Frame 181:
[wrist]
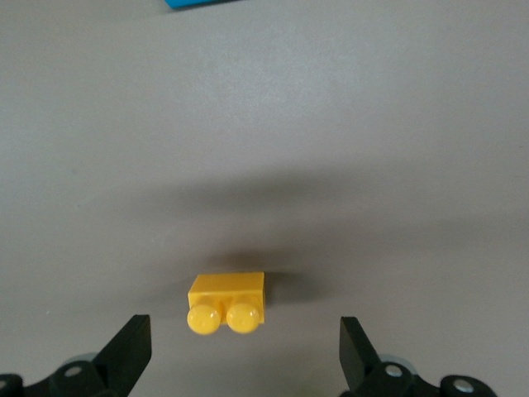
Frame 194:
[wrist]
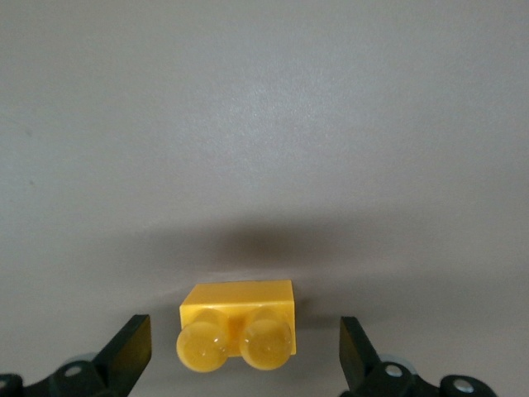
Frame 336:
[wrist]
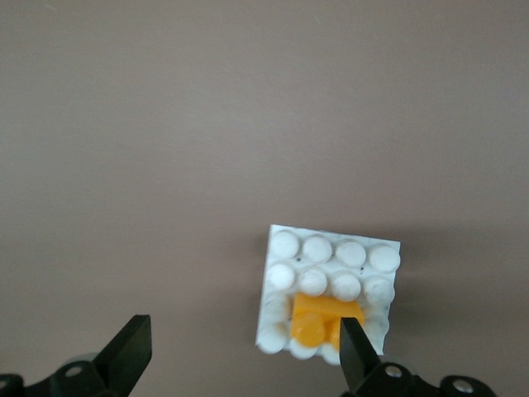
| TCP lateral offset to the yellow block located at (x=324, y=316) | 62 millimetres right |
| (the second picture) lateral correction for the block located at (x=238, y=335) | 4 millimetres left |
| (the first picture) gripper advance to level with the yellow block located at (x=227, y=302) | 95 millimetres |
